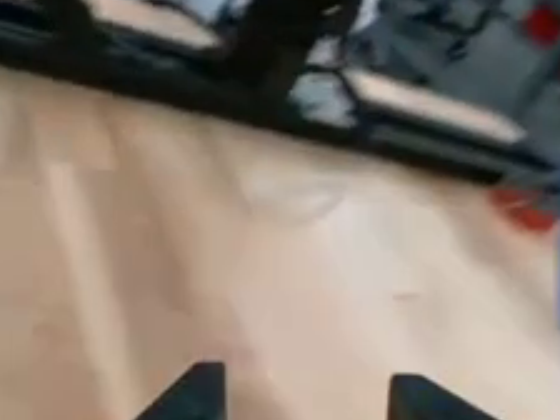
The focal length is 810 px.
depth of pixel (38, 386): 30 cm
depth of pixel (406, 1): 364 cm
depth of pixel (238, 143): 55 cm
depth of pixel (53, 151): 44 cm
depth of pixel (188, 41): 62 cm
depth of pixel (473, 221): 63 cm
